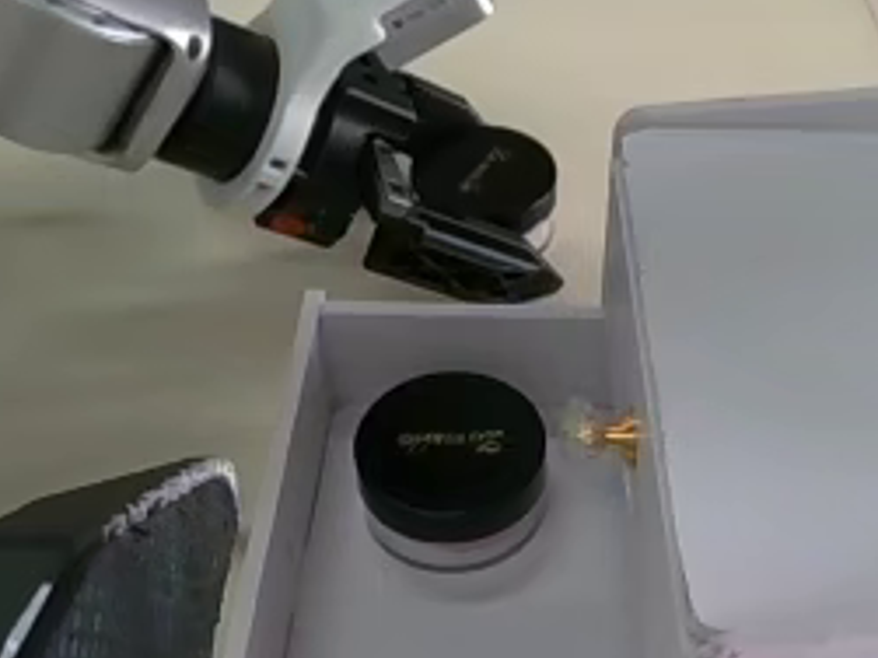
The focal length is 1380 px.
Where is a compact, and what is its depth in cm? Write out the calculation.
Location: (449, 453)
Endpoints: (451, 372), (451, 568)
Size in pixels = 568 - 372 = 196 px
Real size: about 5.5 cm
Depth = focal length * real size / size in pixels = 1380 * 5.5 / 196 = 38.7 cm
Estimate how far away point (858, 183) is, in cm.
34.8
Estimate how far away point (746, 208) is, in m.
0.339
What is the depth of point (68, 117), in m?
0.381
